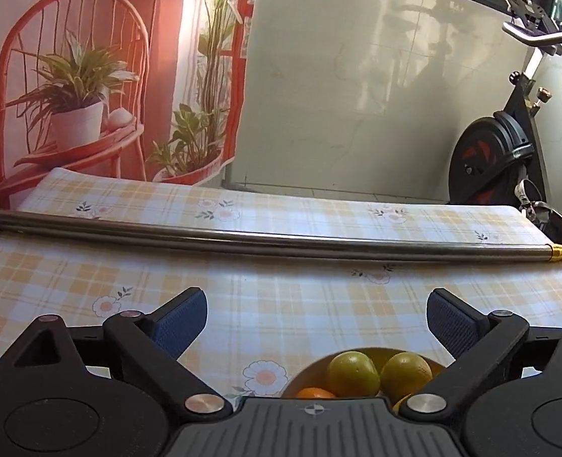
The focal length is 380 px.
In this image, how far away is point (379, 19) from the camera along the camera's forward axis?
1.287 m

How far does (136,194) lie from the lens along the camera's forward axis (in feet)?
1.811

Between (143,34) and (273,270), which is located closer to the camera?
(273,270)

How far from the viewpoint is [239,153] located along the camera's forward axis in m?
1.544

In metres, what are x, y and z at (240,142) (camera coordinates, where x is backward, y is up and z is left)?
(-1.518, 0.351, 0.170)

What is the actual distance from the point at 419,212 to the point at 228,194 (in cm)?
32.6

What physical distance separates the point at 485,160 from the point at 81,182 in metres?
1.334

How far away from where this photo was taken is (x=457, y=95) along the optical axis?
58.22 inches

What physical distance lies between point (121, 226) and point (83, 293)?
10.1 cm

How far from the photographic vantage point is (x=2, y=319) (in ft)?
1.002

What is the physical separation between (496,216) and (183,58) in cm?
85.4

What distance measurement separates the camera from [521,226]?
621mm

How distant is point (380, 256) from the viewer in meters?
0.475

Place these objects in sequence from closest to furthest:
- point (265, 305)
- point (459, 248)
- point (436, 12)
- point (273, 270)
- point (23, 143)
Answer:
1. point (265, 305)
2. point (273, 270)
3. point (459, 248)
4. point (23, 143)
5. point (436, 12)

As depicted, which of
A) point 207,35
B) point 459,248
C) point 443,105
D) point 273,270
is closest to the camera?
point 273,270

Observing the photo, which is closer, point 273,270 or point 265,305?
point 265,305

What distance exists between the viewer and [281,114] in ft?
4.827

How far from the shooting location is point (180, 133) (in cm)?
104.6

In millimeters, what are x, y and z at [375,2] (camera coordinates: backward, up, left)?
(-1248, 882, -355)

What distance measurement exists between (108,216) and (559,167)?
150.3 centimetres

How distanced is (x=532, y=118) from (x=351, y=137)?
2.489 ft

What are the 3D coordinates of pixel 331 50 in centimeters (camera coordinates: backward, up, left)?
(-134.5, 69.4, -18.7)

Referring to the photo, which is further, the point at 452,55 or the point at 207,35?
the point at 452,55
